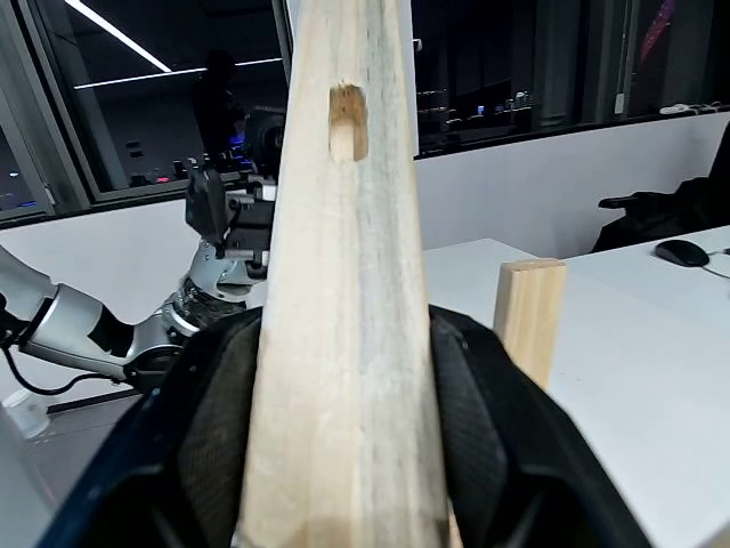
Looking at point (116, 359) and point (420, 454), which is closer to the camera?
point (420, 454)

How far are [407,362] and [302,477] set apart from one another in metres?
0.031

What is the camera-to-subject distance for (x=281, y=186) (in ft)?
0.313

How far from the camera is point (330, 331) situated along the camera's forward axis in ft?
0.257

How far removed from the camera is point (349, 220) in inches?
3.55

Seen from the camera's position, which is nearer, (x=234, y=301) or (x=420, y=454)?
(x=420, y=454)

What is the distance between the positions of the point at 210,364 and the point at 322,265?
3.4 centimetres

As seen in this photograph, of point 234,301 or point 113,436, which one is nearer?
point 113,436

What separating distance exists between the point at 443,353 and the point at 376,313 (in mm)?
17

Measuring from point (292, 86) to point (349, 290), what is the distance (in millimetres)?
70

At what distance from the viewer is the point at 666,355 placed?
45.4cm

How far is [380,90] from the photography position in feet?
0.344

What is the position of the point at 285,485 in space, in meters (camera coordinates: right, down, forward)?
(-0.014, 0.037, 0.067)

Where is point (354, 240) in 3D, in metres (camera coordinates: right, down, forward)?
(-0.001, -0.014, 0.088)

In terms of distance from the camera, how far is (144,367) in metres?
0.362

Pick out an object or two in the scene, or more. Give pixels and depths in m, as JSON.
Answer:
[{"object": "wooden leg", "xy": [341, 341], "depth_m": 0.077}]

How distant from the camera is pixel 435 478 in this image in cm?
6.7

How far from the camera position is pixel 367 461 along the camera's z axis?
0.068 metres
